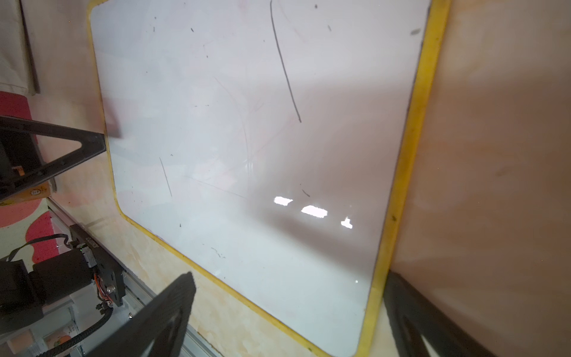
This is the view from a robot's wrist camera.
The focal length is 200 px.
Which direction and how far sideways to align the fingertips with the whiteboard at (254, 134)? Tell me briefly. Around 0.018 m left.
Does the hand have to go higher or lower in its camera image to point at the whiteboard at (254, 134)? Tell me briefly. Shift up.
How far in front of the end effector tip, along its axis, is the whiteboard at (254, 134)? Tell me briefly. 0.049 m along the approach axis.
